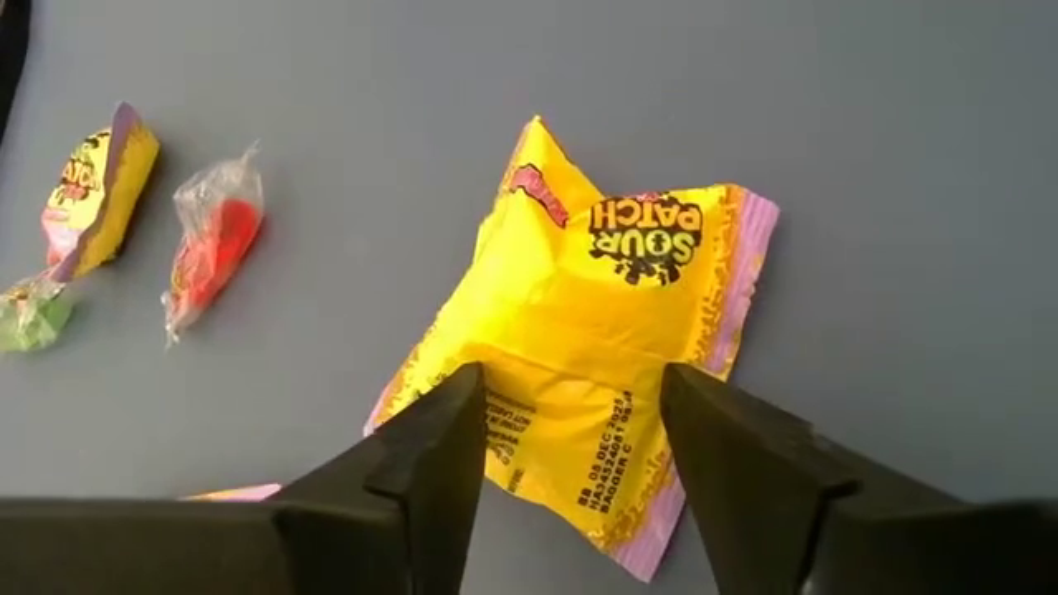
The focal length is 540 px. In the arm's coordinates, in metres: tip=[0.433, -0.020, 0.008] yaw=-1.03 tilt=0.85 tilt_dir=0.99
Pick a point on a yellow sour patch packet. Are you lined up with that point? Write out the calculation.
Yellow sour patch packet: pixel (602, 337)
Going straight down, the gripper lands at: (582, 396)
Offset right in the image ≈ 0.007 m
Offset up in the image ≈ 0.010 m
Image right, in the arm's axes = (cos(yaw), sin(yaw)) = (cos(-1.03), sin(-1.03)) = (0.515, -0.857)
Image up, in the arm's axes = (-sin(yaw), cos(yaw)) = (0.857, 0.515)
Move = offset right × image right + offset up × image up = 0.007 × (0.515, -0.857) + 0.010 × (0.857, 0.515) = (0.012, -0.001) m
Goal = tip + move = (0.433, -0.020) + (0.012, -0.001) = (0.445, -0.021) m
Distance to move = √(0.012² + (-0.001)²) = 0.012 m
Lined up (within 0.02 m)? 0.012 < 0.02, so yes
